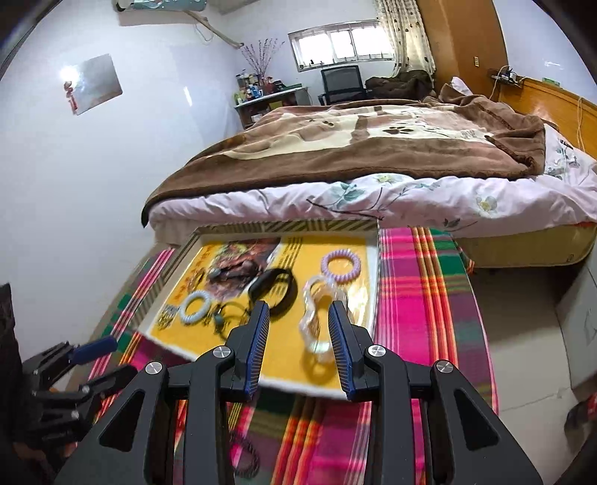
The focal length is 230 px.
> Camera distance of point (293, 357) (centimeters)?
Maybe 21.8 cm.
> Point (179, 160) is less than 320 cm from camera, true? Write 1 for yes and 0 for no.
1
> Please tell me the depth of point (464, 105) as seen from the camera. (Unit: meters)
1.019 m.
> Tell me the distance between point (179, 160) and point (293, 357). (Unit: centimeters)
I'd say 183.8 cm.
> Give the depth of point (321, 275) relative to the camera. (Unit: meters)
About 0.248 m from the camera.
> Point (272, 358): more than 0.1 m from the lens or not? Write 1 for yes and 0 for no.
1
